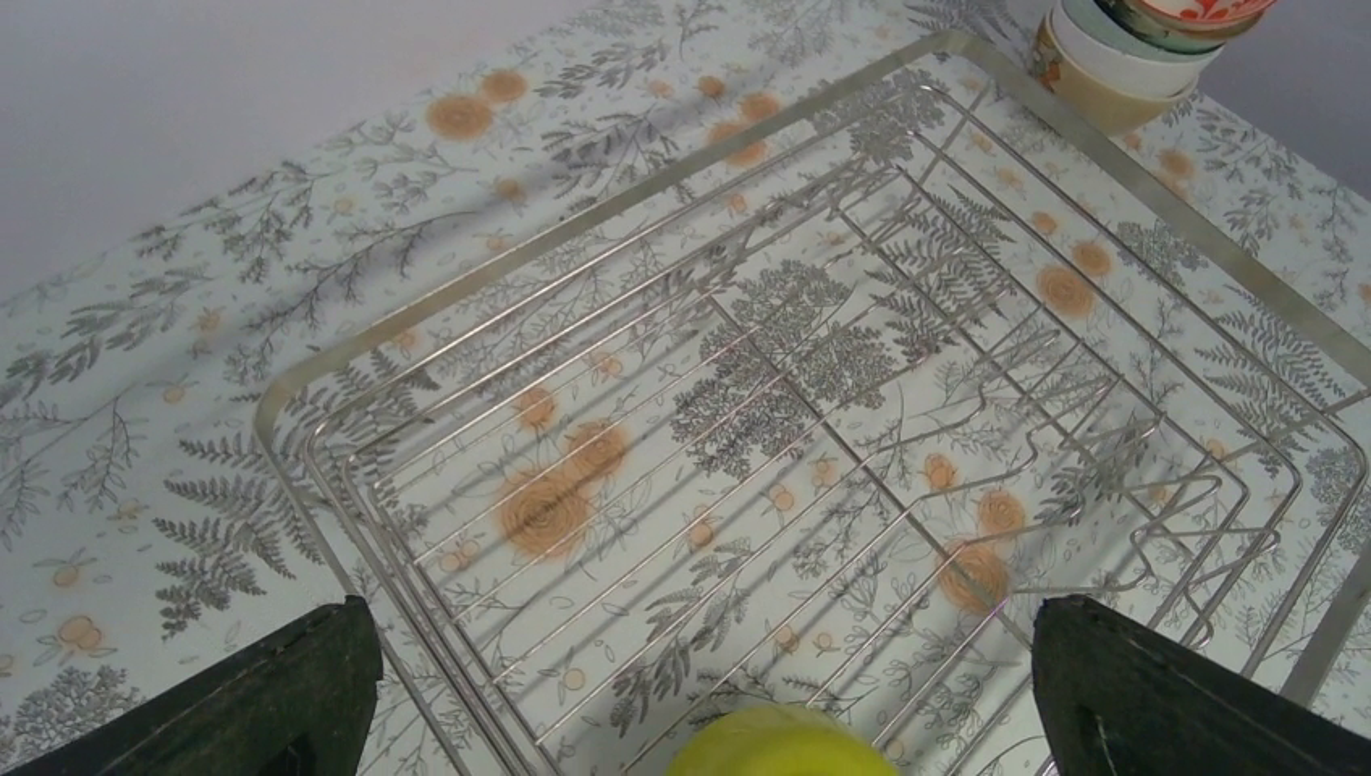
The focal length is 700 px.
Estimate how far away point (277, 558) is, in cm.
31.1
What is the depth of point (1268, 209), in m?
0.532
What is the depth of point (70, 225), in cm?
34.3
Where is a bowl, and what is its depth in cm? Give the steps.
Pixel: (1111, 109)
Edges: (1031, 57), (1164, 112)
Span in pixels = sqrt((1164 - 1031)^2 + (112 - 57)^2) = 144 px
Real span: about 9.9 cm
Depth = focal length * real span / span in pixels = 700 * 9.9 / 144 = 48.1 cm
